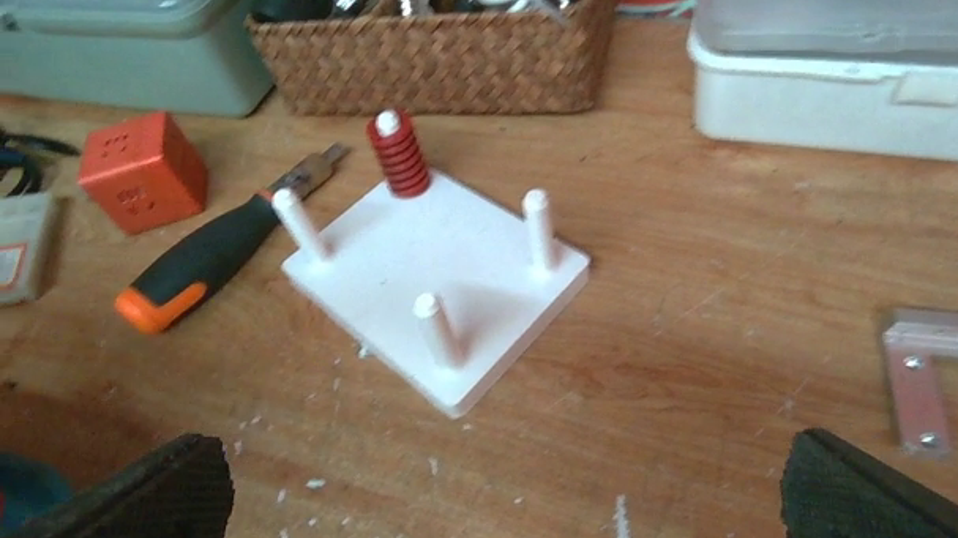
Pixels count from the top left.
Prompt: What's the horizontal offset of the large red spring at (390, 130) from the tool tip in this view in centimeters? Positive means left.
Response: +7.4

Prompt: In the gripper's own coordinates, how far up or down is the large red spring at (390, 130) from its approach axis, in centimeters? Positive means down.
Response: +3.2

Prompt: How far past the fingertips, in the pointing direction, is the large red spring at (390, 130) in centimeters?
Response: 29.9

